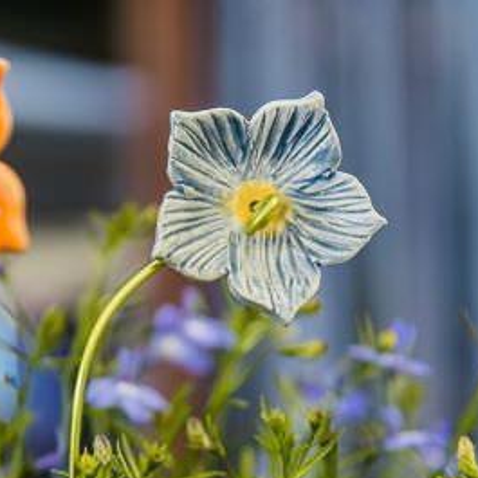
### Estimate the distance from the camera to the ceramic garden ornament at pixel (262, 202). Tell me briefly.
Roughly 511 millimetres from the viewpoint.

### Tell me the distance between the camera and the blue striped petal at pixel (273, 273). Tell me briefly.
I'd say 508 millimetres.

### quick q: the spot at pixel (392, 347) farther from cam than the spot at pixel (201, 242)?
Yes

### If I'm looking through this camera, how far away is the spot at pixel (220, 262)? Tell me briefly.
About 504 millimetres from the camera.

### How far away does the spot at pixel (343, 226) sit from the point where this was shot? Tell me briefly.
Roughly 512 millimetres.

